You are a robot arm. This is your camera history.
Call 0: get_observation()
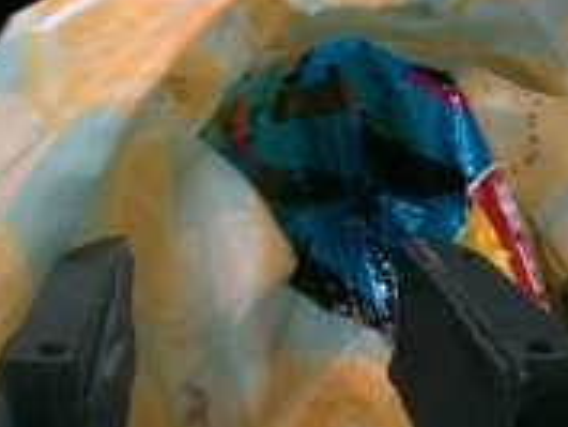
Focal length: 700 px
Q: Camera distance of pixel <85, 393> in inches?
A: 2.7 in
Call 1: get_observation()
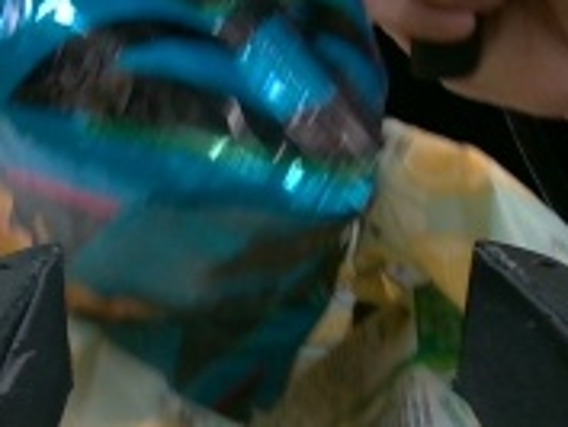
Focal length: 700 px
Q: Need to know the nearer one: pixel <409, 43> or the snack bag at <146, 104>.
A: the snack bag at <146, 104>
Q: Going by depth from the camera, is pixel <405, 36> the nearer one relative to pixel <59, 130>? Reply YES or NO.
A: NO
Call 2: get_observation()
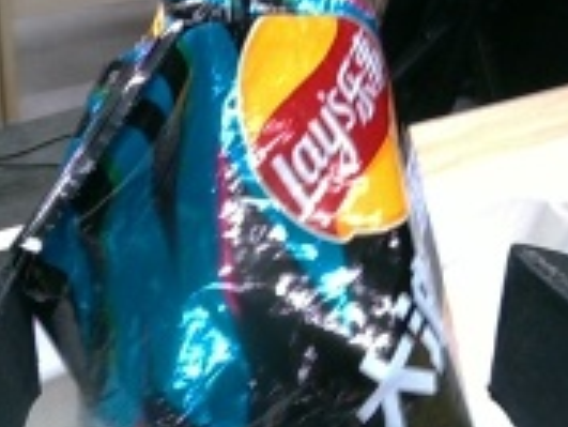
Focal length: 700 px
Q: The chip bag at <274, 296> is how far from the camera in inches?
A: 3.3 in
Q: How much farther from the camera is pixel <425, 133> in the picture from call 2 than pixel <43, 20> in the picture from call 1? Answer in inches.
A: 14.8 in
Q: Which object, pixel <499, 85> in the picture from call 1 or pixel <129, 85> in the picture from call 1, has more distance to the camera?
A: pixel <499, 85> in the picture from call 1
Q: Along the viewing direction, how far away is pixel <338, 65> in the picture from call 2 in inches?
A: 3.8 in
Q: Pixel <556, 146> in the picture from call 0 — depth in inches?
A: 7.8 in
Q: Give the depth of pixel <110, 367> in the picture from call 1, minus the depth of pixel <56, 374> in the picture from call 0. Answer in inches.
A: 3.3 in
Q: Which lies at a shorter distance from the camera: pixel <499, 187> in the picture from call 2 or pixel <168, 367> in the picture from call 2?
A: pixel <168, 367> in the picture from call 2
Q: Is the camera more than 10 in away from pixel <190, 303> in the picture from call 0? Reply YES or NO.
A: NO
